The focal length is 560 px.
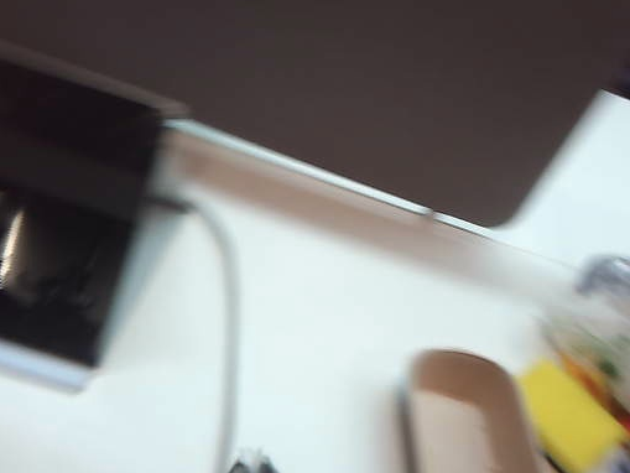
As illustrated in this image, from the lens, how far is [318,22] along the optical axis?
2.041 feet

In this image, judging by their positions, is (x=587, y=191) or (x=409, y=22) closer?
(x=409, y=22)

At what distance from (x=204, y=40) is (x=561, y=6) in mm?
383

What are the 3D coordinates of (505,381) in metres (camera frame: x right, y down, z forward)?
(0.179, 0.137, 0.531)

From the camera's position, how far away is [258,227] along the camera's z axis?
2.220ft

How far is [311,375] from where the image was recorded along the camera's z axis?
536 mm

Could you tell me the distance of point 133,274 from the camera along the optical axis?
0.577 metres

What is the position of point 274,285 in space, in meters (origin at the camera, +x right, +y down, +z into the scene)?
(-0.045, 0.053, 0.611)

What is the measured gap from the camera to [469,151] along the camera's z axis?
0.680 metres

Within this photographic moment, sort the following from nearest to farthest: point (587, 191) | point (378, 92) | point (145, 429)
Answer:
point (145, 429) → point (378, 92) → point (587, 191)

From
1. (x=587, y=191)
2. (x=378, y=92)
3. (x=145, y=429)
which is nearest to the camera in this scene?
(x=145, y=429)

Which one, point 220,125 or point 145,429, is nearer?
point 145,429

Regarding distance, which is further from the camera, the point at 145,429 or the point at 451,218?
the point at 451,218

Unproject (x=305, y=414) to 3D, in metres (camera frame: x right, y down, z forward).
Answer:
(-0.009, 0.160, 0.503)

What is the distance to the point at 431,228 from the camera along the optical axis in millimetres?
755

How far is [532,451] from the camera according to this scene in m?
0.478

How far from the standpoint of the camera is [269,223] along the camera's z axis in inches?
26.98

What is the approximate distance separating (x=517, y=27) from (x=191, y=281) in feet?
1.375

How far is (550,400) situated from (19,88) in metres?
0.542

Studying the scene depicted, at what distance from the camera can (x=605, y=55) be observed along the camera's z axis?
573 millimetres

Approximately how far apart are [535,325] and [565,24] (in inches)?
12.80

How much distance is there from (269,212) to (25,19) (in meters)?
0.390

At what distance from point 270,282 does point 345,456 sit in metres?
0.206
